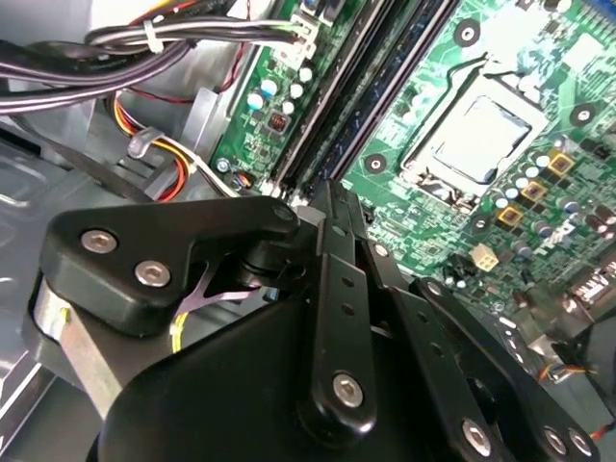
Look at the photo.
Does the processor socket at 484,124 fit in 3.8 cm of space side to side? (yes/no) No
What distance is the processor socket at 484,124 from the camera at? 7.5 in
